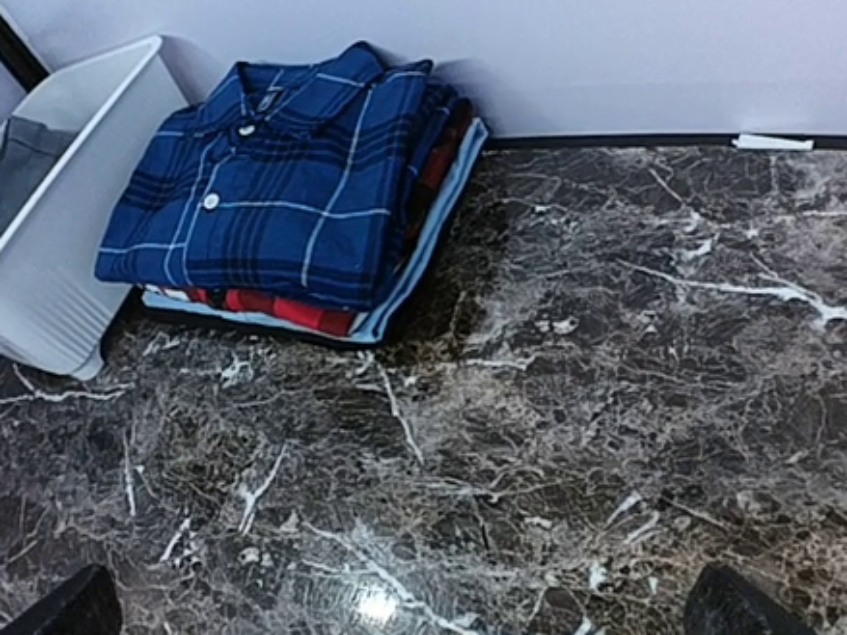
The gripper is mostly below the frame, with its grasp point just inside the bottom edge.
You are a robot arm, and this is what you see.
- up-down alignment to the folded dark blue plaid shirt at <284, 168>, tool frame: down 1.8 in
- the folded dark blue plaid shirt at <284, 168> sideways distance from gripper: left 3.4 in
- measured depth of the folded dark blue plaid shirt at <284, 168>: 18.6 in
